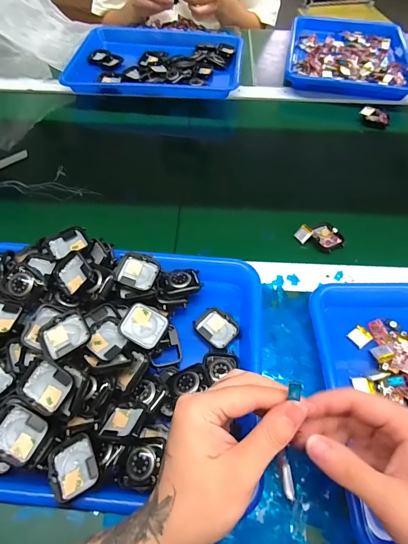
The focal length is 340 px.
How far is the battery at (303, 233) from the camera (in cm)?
46.2
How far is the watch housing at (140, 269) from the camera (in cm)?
36.3
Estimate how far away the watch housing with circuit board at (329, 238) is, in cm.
46.2
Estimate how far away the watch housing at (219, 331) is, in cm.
37.3
